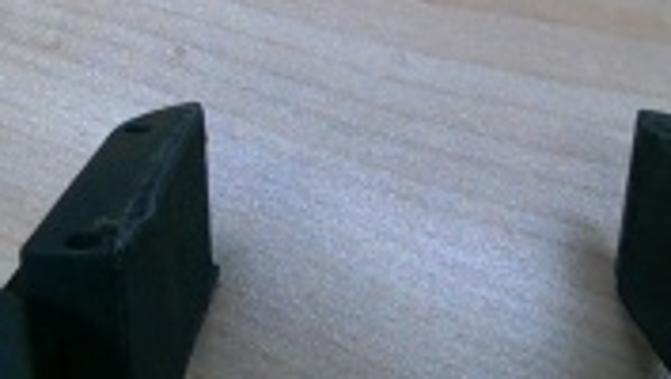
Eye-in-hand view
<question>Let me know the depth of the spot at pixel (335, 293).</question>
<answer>4.2in</answer>
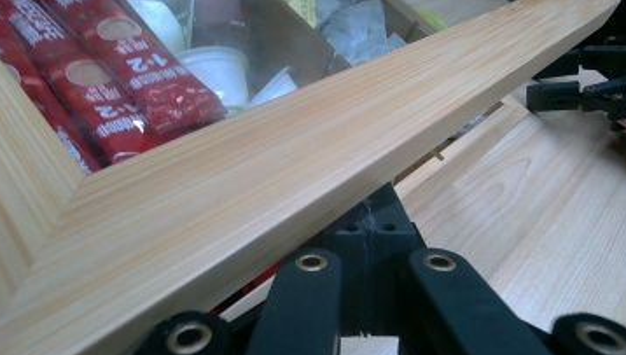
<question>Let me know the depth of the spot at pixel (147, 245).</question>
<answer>2.5in</answer>
